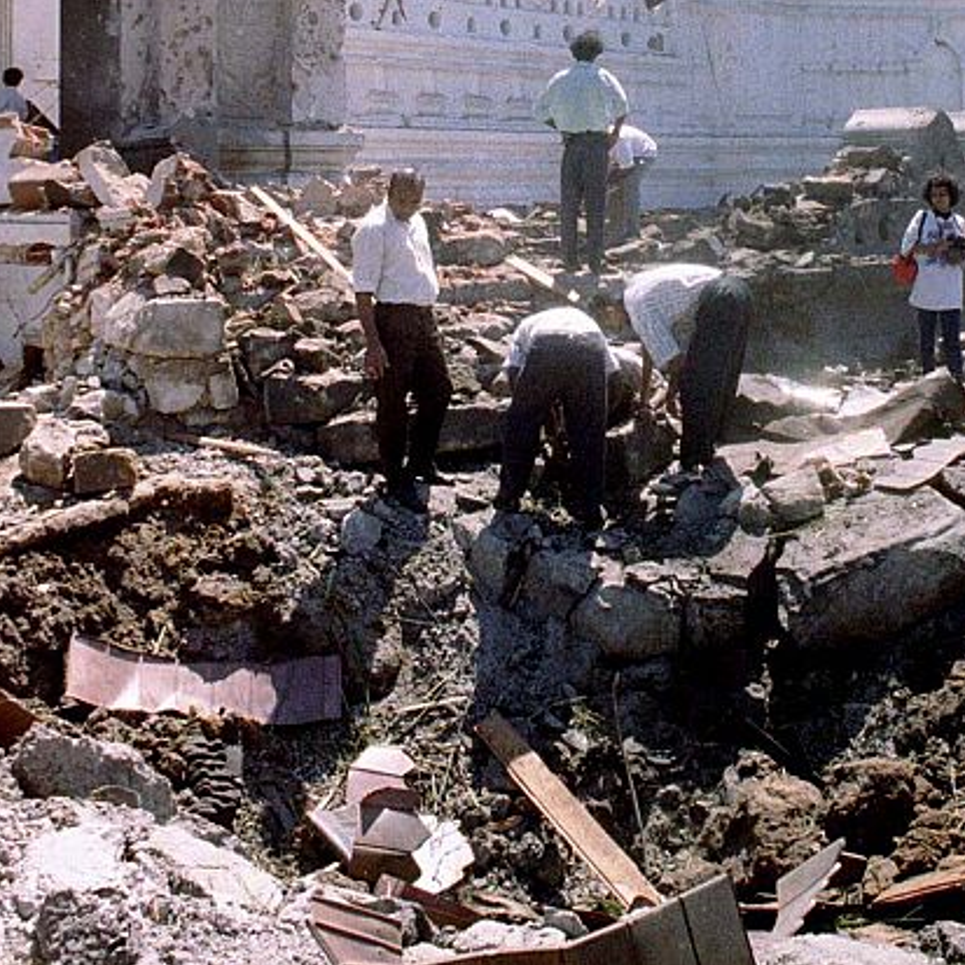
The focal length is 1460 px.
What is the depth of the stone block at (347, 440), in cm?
690.6
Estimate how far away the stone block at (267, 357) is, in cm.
715.6
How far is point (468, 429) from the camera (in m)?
7.230
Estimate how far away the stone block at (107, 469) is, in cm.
610.5
